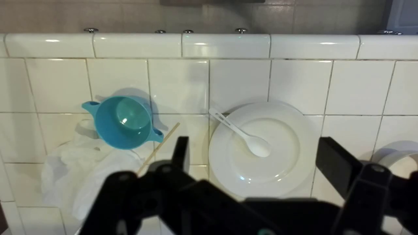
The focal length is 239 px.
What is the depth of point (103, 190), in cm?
9.9
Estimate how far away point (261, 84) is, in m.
0.444
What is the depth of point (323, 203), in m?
0.095
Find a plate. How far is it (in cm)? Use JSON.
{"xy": [281, 183], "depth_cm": 50.1}
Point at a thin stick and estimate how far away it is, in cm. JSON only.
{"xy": [168, 136], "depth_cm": 48.2}
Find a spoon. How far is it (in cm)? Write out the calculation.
Location: (258, 146)
Edges: (209, 109), (268, 155)
Span in the image = √((268 - 209)² + (155 - 109)²) = 75 px
Physical span ≈ 15.2 cm
Depth = focal length · physical span / span in the image = 239 · 15.2 / 75 = 48.4 cm
